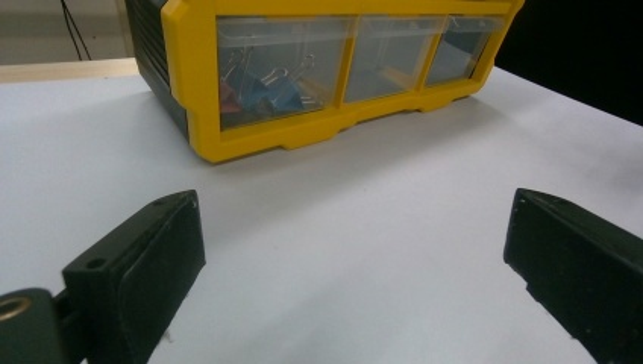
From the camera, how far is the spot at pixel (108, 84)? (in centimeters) It's roughly 31.9 cm from the lens.
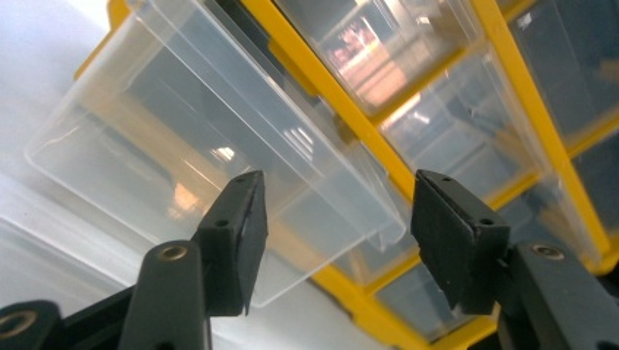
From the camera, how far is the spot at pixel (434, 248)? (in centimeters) It's roughly 9.1 cm from the lens.
